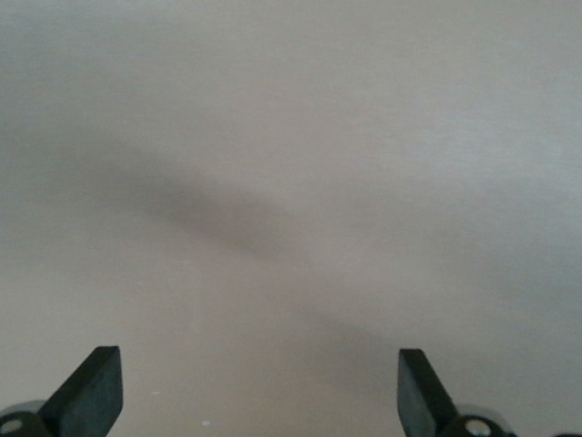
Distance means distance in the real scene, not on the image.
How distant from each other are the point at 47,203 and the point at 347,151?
166 mm

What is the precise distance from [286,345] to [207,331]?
1.83 inches

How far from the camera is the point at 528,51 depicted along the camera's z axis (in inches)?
9.23

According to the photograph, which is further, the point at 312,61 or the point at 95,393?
the point at 312,61

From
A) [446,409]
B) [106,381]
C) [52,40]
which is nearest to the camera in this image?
[446,409]

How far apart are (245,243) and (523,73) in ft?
0.560

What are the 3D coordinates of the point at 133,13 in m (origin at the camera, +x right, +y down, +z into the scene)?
(-0.079, -0.103, 0.231)

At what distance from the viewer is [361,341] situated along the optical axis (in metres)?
0.277

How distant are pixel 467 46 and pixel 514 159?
6.5 cm

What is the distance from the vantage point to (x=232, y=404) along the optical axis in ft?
0.945

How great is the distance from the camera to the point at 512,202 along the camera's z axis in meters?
0.255

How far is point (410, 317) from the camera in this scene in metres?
0.273

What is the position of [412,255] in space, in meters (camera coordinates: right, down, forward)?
(0.068, 0.020, 0.263)

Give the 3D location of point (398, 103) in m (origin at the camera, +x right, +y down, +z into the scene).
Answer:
(0.056, -0.060, 0.241)

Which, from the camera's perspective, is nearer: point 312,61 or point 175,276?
point 312,61

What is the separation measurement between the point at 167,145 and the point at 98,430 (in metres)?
0.149

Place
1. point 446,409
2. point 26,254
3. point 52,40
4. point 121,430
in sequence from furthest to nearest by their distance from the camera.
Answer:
point 121,430, point 26,254, point 52,40, point 446,409

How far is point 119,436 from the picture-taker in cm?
29.4

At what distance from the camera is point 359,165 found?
0.250 m

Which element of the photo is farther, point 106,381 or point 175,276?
point 175,276

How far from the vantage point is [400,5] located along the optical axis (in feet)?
0.752

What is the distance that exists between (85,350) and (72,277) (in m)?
0.046

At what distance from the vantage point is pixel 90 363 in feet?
0.455
